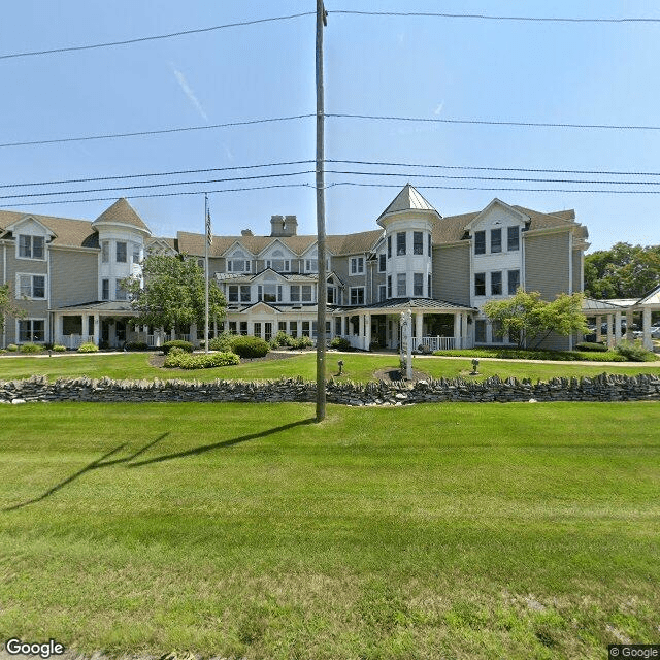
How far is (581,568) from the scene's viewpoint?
3.87 metres

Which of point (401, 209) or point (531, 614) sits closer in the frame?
point (531, 614)

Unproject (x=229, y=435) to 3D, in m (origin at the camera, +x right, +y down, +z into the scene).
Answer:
(-2.41, 2.54, 8.53)

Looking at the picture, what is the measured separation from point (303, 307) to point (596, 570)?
98.7ft

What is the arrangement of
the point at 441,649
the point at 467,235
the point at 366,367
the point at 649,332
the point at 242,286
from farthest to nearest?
the point at 242,286 → the point at 467,235 → the point at 649,332 → the point at 366,367 → the point at 441,649

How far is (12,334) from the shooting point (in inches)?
1123

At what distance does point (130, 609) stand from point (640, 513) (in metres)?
6.50

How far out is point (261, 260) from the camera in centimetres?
3759

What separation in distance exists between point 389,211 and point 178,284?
1752cm

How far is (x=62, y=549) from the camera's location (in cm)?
436

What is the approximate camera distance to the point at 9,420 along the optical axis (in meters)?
9.76

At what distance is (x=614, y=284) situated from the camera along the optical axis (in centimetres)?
5353

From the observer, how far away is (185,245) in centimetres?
3784

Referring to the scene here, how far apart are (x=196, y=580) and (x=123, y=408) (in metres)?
8.26

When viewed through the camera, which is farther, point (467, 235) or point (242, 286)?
point (242, 286)

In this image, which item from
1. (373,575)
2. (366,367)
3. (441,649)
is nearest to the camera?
(441,649)

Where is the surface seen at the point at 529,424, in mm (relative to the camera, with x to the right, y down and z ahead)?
(4968, 2349, 8852)

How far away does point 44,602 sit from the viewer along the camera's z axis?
11.5 ft

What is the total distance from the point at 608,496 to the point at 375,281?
29.4 metres

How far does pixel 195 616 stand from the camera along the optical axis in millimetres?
3318

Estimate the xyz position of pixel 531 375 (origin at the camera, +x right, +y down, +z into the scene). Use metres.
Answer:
(8.19, 1.86, 14.44)

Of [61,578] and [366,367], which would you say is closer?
[61,578]

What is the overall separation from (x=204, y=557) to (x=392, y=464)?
3782 mm
